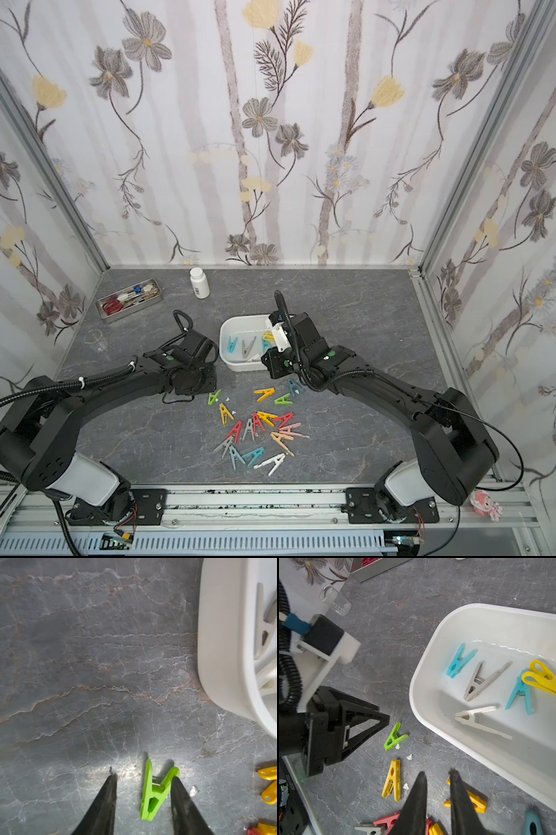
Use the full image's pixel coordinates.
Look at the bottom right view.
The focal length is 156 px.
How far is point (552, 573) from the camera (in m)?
0.24
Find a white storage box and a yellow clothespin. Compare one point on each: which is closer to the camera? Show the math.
White storage box: pixel (498, 630), depth ~ 21.8 cm
Yellow clothespin: pixel (546, 680), depth ~ 18.6 cm
Depths: 18.6 < 21.8
Closer to the camera: yellow clothespin
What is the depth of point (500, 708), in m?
0.22
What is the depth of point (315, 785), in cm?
32.4
